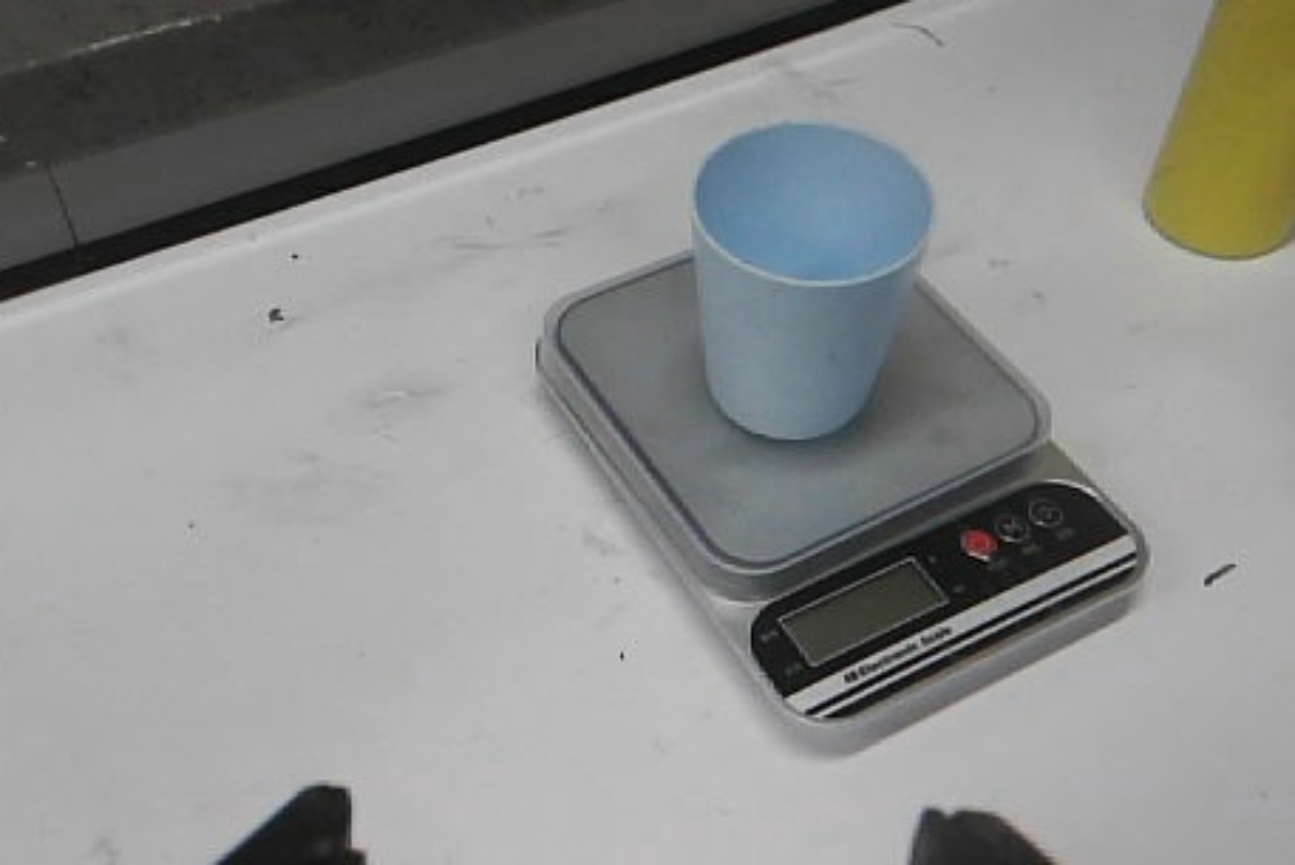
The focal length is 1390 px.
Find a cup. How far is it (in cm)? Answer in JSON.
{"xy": [809, 211], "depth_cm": 46.3}
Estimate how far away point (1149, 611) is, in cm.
48.4
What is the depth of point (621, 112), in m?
0.652
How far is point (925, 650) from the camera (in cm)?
44.8
